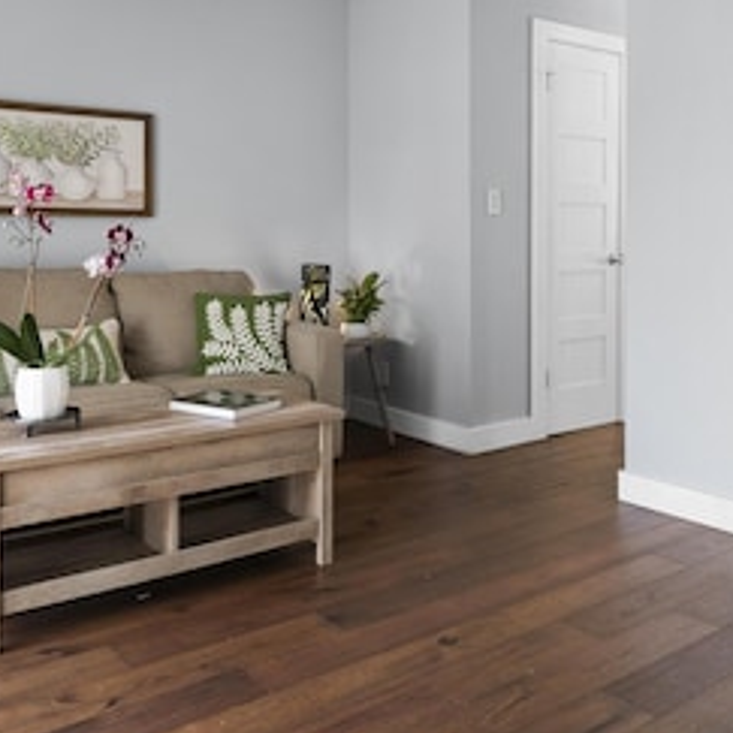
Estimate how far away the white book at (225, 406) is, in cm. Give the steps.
Opposite edges: (168, 404), (282, 404)
Actual size ≈ 35.6 cm
Apparent size = 282 - 168 = 114 px
Focal length ≈ 940 px
Distance = focal length × actual size / apparent size = 940 × 35.6 / 114 = 293.5 cm
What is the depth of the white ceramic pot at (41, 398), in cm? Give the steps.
Opposite edges: (41, 366), (41, 422)
Actual size ≈ 15.6 cm
Apparent size = 422 - 366 = 56 px
Distance = focal length × actual size / apparent size = 940 × 15.6 / 56 = 261.9 cm
